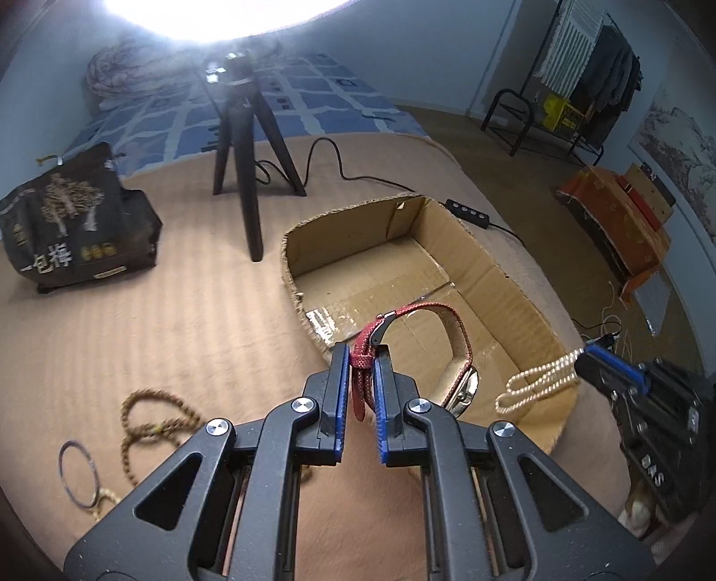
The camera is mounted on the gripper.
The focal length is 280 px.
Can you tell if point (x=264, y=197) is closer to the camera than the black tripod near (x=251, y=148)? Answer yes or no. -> No.
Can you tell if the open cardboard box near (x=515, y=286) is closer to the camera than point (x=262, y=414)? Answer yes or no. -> No.
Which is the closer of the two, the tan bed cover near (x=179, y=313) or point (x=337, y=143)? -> The tan bed cover near (x=179, y=313) is the nearer one.
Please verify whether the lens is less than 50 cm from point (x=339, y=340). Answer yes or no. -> Yes.
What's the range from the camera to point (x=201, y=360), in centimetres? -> It's roughly 20.2 cm from the lens.
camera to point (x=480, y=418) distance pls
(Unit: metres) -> Around 0.206 m.
